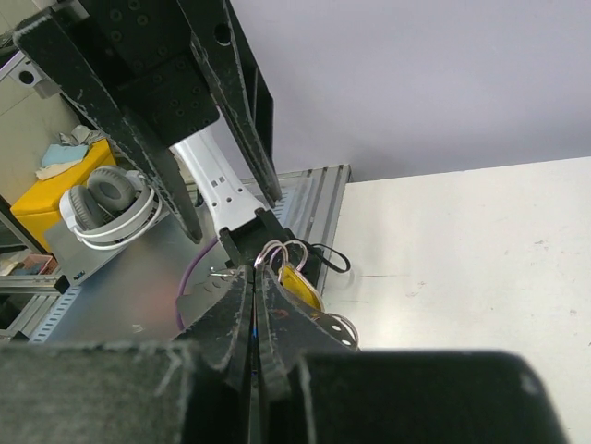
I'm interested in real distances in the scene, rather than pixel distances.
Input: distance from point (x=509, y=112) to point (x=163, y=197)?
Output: 589 millimeters
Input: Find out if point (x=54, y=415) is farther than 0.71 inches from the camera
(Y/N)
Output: Y
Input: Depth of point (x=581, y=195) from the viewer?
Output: 532 millimeters
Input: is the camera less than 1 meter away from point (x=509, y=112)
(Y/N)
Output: Y
